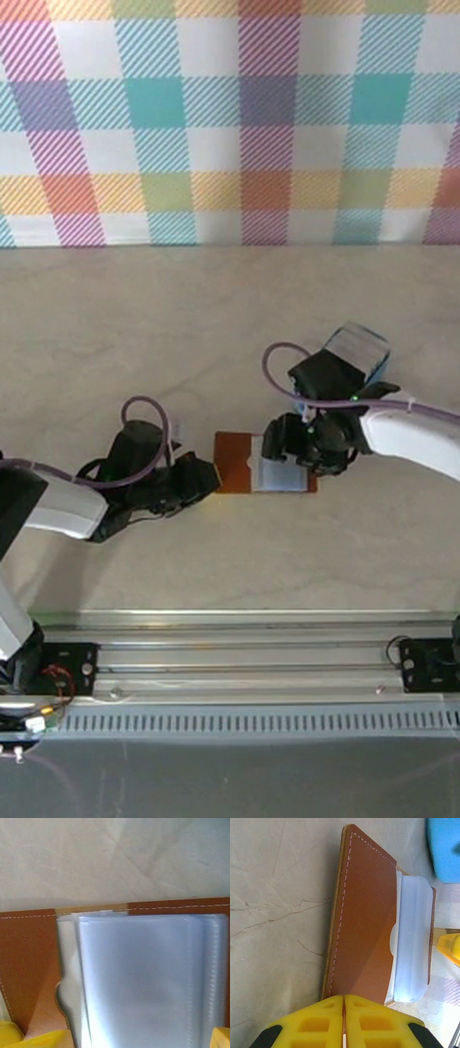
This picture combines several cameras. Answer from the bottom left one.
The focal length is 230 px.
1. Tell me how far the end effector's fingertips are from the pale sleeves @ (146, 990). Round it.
~0.02 metres
